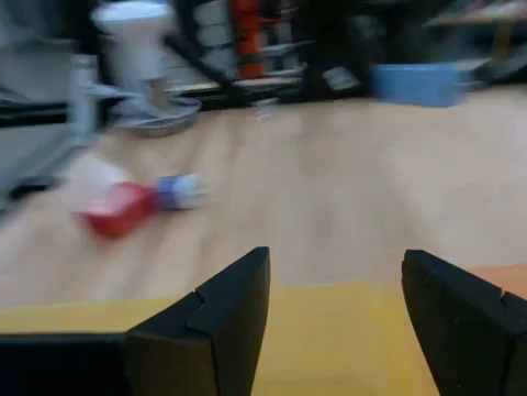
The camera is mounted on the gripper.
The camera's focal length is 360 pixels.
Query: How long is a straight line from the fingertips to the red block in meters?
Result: My estimate: 0.275 meters.
